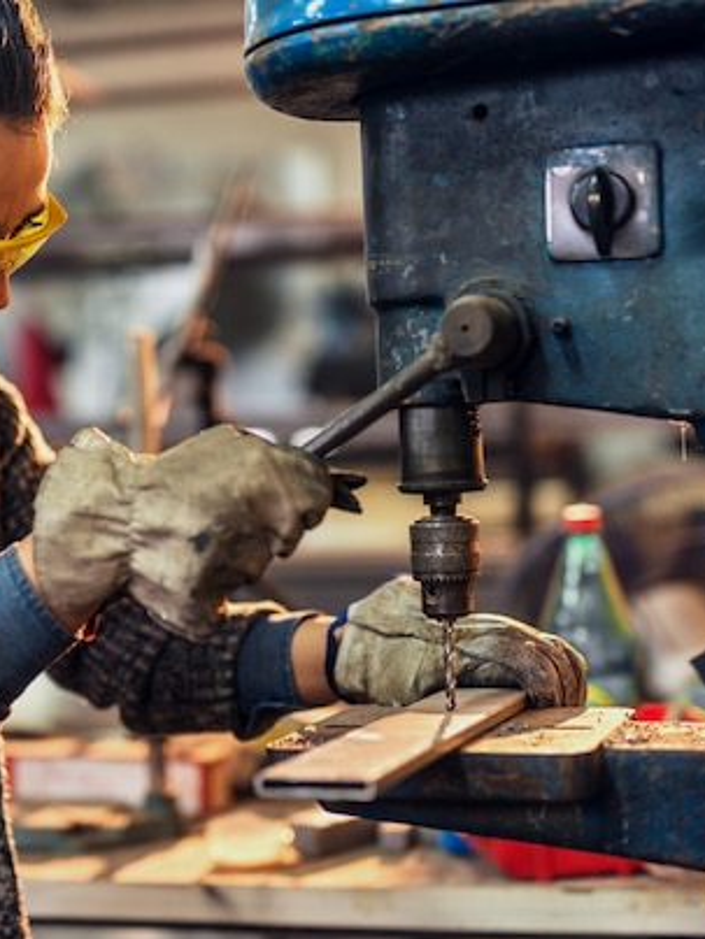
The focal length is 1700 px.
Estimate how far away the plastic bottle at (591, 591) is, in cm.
206.1
